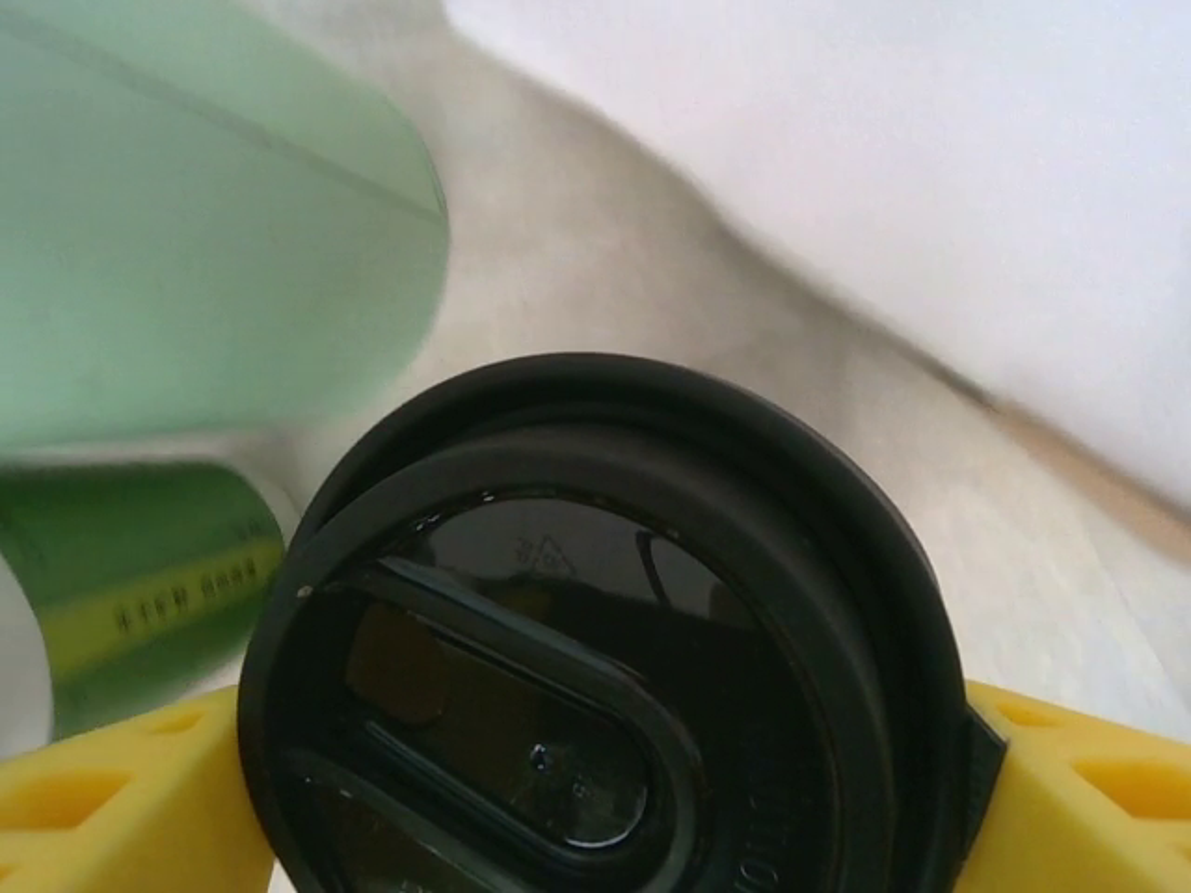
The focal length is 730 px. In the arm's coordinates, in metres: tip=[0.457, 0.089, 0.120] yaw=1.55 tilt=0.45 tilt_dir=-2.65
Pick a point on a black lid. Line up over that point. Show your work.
Black lid: at (596, 652)
Spot straight below the gripper: (598, 724)
Error right in the picture ≈ 0.004 m
Error up in the picture ≈ 0.015 m
Picture right, in the arm's axes = (cos(yaw), sin(yaw)) = (cos(1.55), sin(1.55)) = (0.021, 1.000)
Picture up, in the arm's axes = (-sin(yaw), cos(yaw)) = (-1.000, 0.021)
Move = error right × picture right + error up × picture up = 0.004 × (0.021, 1.000) + 0.015 × (-1.000, 0.021) = (-0.015, 0.004) m
Target = tip + move = (0.457, 0.089) + (-0.015, 0.004) = (0.442, 0.093) m
Distance to move = √((-0.015)² + 0.004²) = 0.016 m
Lined up before moving (within 0.02 m)? 0.016 < 0.02, so yes
